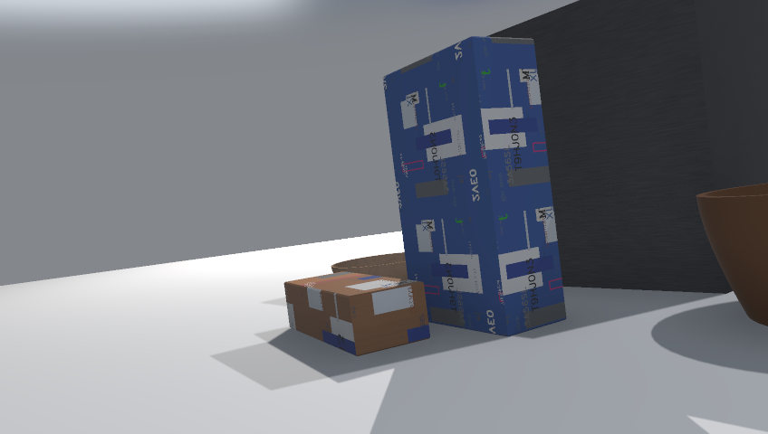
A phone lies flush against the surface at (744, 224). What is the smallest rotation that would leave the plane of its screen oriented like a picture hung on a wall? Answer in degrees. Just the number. 10
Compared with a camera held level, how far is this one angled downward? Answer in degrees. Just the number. 2
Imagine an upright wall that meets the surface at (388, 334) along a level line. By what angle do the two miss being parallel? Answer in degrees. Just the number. 0
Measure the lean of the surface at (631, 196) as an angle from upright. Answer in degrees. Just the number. 0
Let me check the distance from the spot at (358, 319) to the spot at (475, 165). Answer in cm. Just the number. 10
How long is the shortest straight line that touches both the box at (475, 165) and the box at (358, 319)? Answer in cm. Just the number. 2
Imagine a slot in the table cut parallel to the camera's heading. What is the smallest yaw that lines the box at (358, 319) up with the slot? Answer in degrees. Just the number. 26
